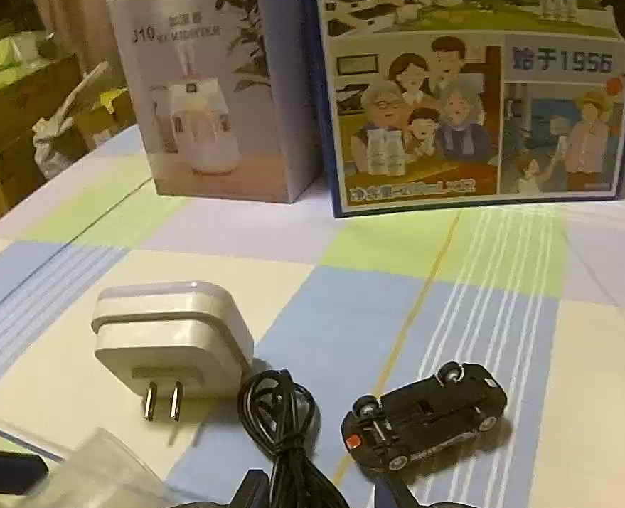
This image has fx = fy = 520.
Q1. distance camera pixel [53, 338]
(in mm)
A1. 300

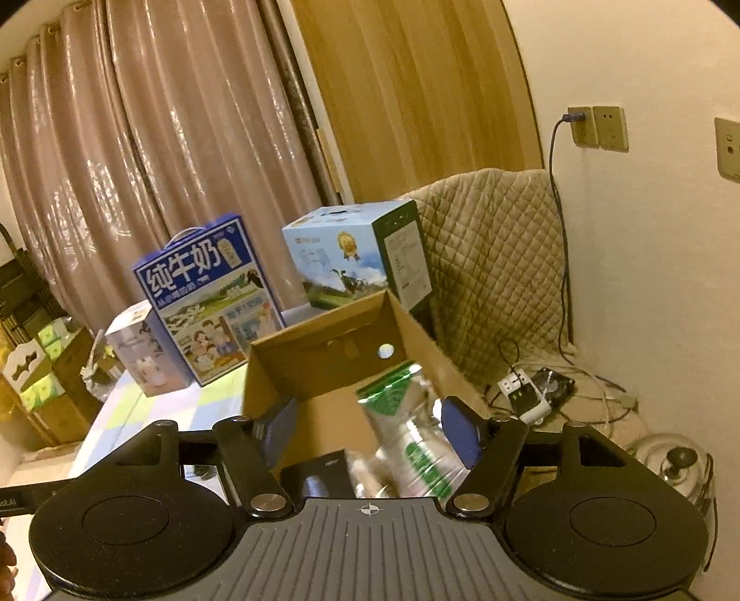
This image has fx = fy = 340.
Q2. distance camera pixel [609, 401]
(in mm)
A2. 672

